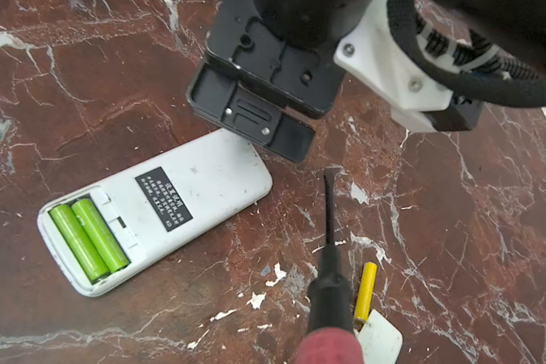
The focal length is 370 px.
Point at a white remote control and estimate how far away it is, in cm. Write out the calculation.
Pixel: (177, 201)
Edges: (132, 167), (180, 247)
Apparent size = √((180 - 132)² + (247 - 167)²) = 93 px
True size ≈ 5.4 cm
Depth = focal length × true size / apparent size = 370 × 5.4 / 93 = 21.5 cm
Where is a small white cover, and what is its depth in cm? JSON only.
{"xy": [381, 349], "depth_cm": 27.5}
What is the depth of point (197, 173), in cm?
24.3
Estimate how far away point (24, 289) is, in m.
0.196
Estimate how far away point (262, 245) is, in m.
0.267
